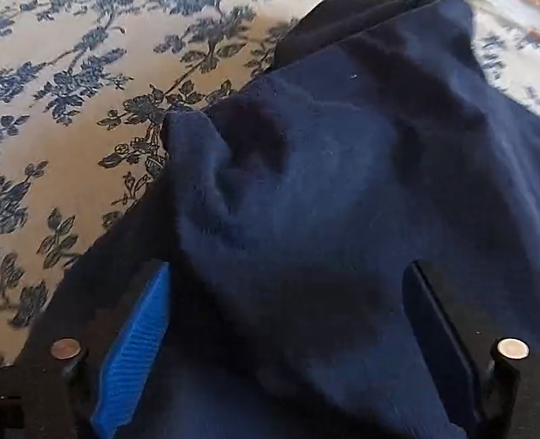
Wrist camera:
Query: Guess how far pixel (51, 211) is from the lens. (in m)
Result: ~0.166m.
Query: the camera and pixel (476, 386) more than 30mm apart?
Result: Yes.
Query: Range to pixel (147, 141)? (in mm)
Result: ~189mm.
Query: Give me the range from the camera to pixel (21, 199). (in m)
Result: ~0.167m.
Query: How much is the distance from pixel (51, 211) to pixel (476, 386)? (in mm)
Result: ~167mm.
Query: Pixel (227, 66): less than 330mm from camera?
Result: Yes.
